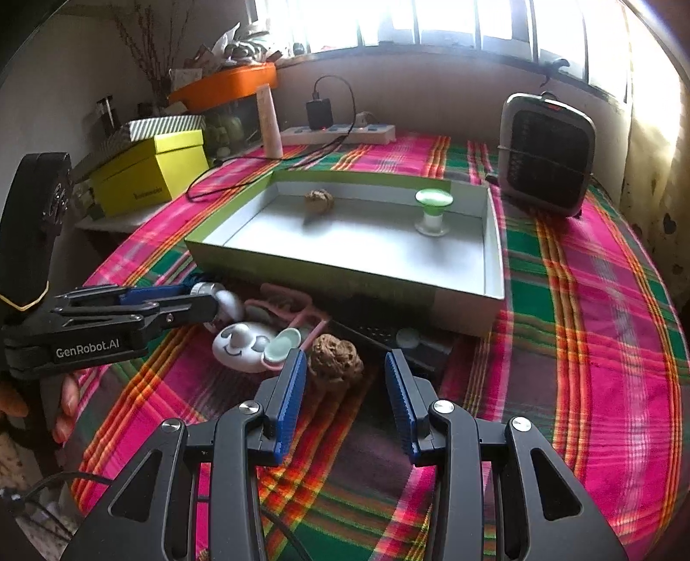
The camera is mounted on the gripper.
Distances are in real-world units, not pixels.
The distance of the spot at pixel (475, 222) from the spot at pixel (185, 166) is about 50.2 centimetres.
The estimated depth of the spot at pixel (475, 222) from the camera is 23.1 centimetres.
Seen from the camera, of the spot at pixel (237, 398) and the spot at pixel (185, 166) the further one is the spot at pixel (185, 166).
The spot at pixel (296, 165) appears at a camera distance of 39.0 centimetres.
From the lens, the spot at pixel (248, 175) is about 39.6 centimetres away.
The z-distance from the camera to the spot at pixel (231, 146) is 54.9 centimetres.
